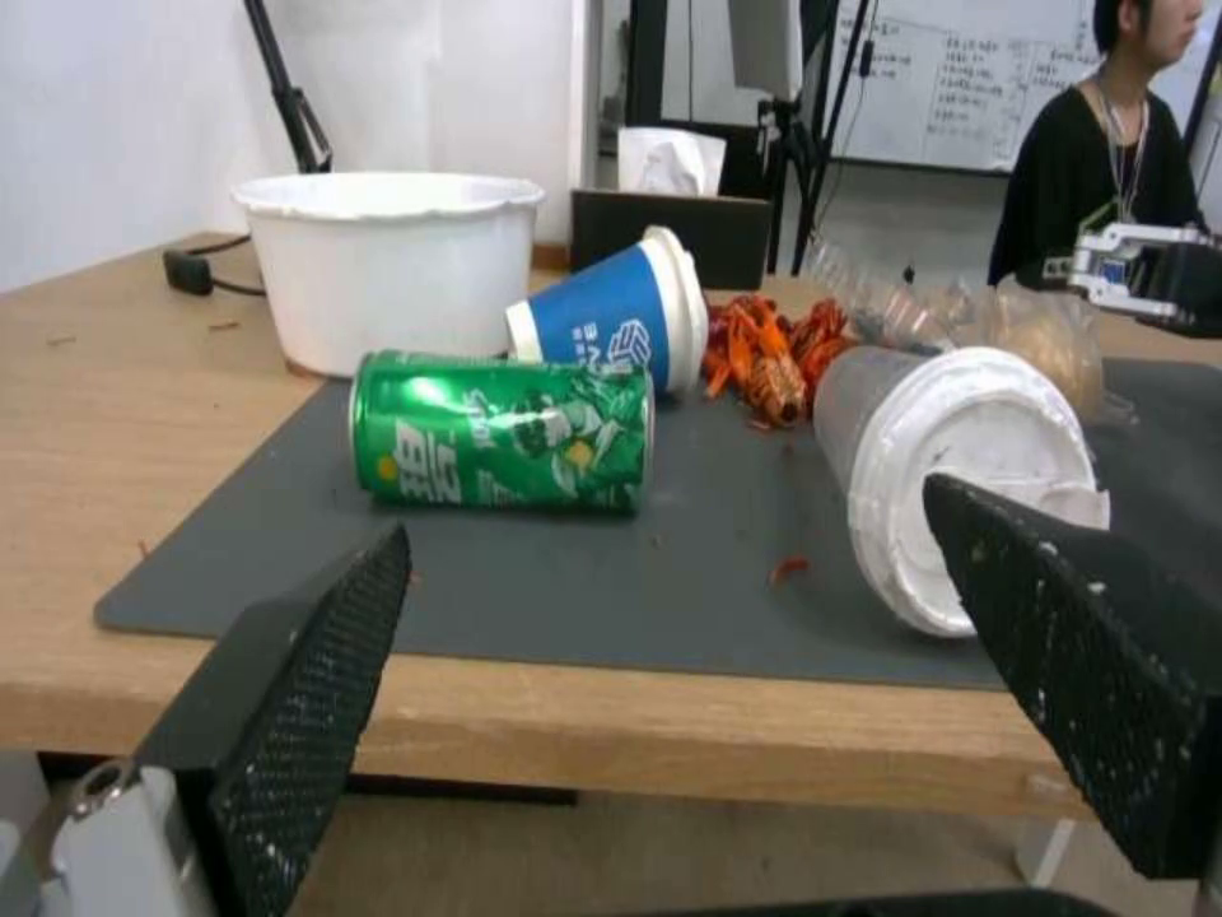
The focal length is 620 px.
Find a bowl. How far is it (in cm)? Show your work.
Position in the image: (376, 259)
Edges: (263, 278), (528, 266)
Apparent span = sqrt((528 - 263)**2 + (278 - 266)**2) = 265 px
Real span ~ 18.1 cm
Distance = focal length * real span / apparent span = 620 * 18.1 / 265 = 42.3 cm
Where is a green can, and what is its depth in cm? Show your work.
Position in the image: (447, 431)
Edges: (349, 424), (651, 444)
Apparent span = sqrt((651 - 349)**2 + (444 - 424)**2) = 303 px
Real span ~ 14.1 cm
Distance = focal length * real span / apparent span = 620 * 14.1 / 303 = 28.9 cm
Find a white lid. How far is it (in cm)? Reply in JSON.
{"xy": [974, 415], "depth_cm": 22.2}
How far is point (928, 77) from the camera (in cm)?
229.7
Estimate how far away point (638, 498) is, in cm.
30.2
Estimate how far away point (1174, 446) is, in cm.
42.8
